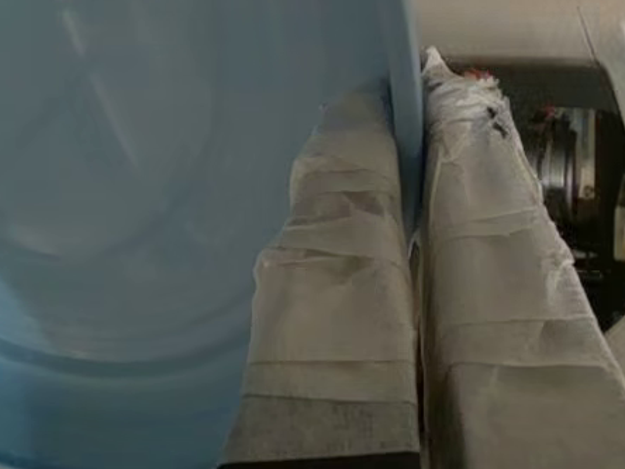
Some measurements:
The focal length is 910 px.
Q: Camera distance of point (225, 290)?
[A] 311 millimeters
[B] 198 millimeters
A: B
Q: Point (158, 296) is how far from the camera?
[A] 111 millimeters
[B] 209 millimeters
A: B
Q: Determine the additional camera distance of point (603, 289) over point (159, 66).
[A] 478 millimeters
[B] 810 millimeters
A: B
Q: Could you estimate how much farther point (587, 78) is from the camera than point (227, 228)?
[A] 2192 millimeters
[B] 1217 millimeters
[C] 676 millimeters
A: C
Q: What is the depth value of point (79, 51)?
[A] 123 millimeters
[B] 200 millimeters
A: B
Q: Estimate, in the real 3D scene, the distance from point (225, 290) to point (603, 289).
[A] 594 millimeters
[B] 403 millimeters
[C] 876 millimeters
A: C
